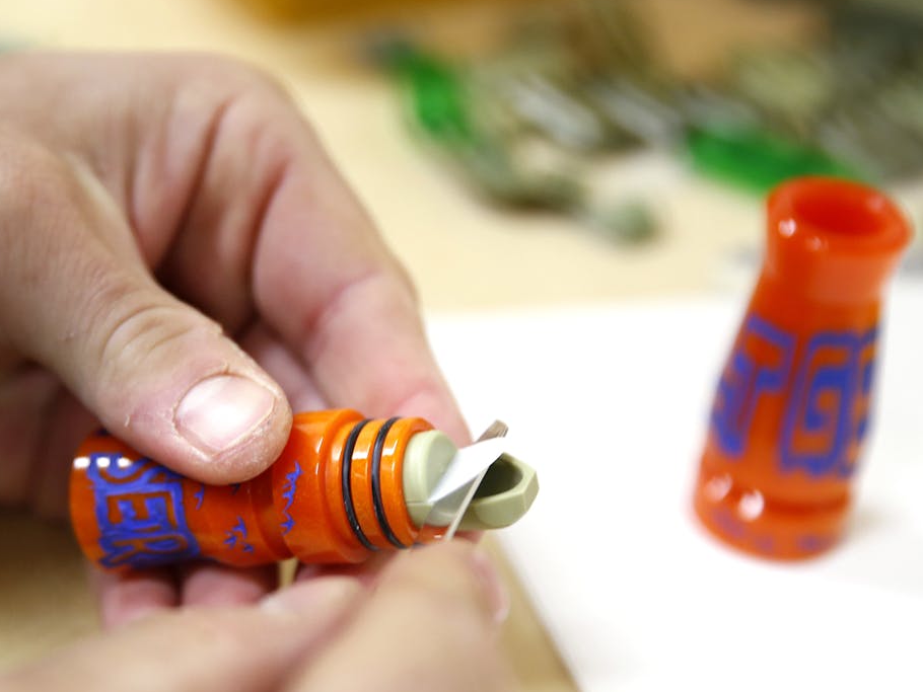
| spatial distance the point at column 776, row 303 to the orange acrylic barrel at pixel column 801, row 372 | 1.4 cm. |
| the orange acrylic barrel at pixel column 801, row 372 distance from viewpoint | 35.8 cm. |
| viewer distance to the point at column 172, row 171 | 39.1 cm. |
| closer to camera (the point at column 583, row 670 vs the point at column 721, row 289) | The point at column 583, row 670. |
